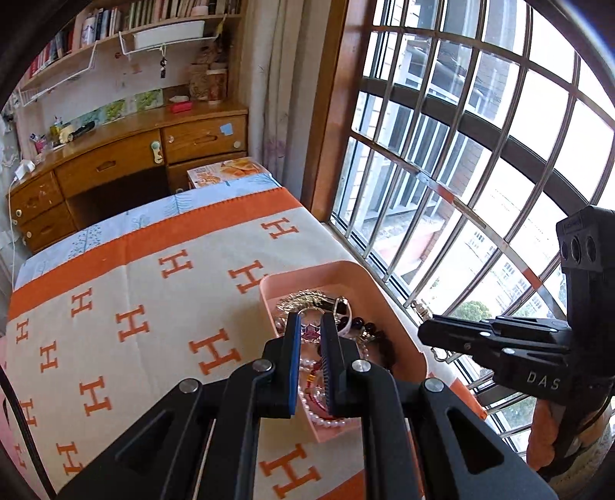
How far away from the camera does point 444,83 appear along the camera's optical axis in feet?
1.239

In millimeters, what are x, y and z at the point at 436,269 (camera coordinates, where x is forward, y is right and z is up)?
(568, 351, -23)

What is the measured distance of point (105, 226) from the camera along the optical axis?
1.099 feet

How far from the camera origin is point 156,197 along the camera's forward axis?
0.810 m

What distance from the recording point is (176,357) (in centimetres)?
21.5

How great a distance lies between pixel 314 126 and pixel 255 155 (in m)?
0.307

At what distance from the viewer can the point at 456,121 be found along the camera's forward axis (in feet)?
1.258

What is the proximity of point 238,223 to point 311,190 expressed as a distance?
534 mm

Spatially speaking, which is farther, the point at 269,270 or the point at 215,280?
the point at 269,270

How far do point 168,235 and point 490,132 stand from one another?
25.72 inches

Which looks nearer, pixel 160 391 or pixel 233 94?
pixel 160 391

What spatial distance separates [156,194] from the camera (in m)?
0.799

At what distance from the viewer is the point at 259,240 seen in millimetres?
354

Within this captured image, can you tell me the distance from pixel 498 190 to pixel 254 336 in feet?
1.728

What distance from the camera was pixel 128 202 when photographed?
74.6cm

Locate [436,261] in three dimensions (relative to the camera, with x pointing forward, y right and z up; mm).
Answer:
(561, 346, -1)

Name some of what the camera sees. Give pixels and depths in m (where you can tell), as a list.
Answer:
- counter (90, 142)
- pearl string (326, 421)
- small silver ring (307, 311)
- barred window (461, 154)
- wooden desk (115, 162): 0.605 m
- pink tray (366, 279): 0.276 m
